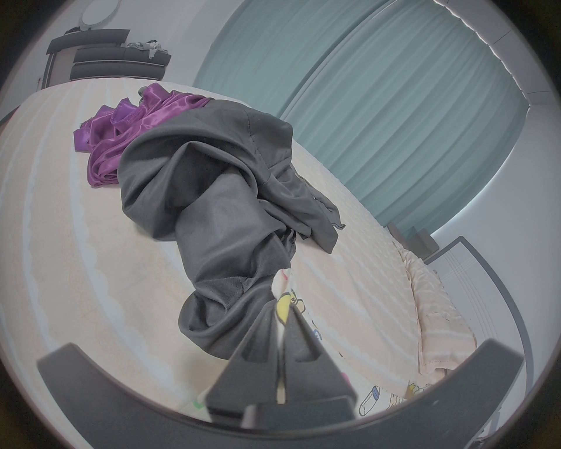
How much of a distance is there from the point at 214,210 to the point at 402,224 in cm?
162.5

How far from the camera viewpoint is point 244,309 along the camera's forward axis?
0.106 metres

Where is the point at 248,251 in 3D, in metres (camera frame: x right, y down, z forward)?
(-0.026, 0.024, 0.130)

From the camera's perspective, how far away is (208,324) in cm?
10.1

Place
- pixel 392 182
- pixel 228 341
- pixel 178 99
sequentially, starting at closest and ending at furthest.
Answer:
pixel 228 341 → pixel 178 99 → pixel 392 182

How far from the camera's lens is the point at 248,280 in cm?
13.8

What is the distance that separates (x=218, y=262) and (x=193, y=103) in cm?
22.8

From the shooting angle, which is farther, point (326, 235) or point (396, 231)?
point (396, 231)

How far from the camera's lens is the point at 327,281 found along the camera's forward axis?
245mm

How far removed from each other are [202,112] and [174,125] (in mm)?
42

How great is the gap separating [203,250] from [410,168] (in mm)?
1478

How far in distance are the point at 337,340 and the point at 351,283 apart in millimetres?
133

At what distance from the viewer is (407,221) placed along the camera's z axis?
1.161 m

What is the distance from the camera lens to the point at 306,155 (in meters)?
0.868

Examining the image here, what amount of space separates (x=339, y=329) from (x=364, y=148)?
1306 millimetres

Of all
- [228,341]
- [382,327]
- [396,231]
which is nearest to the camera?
[228,341]

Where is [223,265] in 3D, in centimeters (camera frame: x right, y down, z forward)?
(-4.7, 3.4, 12.2)

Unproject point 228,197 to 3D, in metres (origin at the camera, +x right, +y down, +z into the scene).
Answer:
(-0.048, -0.026, 0.141)

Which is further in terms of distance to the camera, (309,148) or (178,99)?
(309,148)

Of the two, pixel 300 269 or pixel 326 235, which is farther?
pixel 326 235

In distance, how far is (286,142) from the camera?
245 mm

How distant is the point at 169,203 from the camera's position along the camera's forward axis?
12.6cm

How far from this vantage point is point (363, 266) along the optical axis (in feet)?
1.194
